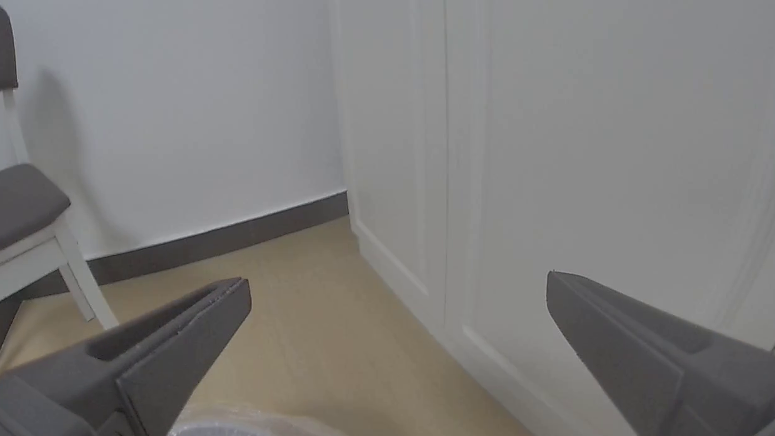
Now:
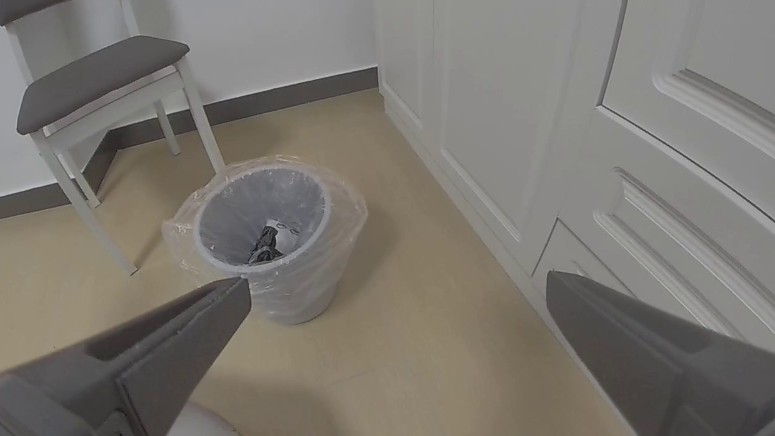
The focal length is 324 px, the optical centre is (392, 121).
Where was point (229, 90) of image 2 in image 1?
[152, 233]
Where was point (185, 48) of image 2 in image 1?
[66, 200]
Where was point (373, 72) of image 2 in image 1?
[341, 200]
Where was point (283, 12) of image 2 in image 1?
[220, 130]
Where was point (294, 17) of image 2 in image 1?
[235, 136]
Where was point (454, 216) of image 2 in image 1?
[489, 409]
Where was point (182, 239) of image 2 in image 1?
out of view
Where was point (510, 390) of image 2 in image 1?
out of view
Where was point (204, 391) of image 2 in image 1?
out of view
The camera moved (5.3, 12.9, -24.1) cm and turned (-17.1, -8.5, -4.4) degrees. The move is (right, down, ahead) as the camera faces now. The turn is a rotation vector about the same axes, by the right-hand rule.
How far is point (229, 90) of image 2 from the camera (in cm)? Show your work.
Same point in image 1: (152, 233)
Lens distortion: too large to triangulate
Depth ≈ 113.1 cm
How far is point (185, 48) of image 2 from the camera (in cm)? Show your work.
Same point in image 1: (66, 200)
Lens distortion: too large to triangulate
Depth ≈ 62.1 cm
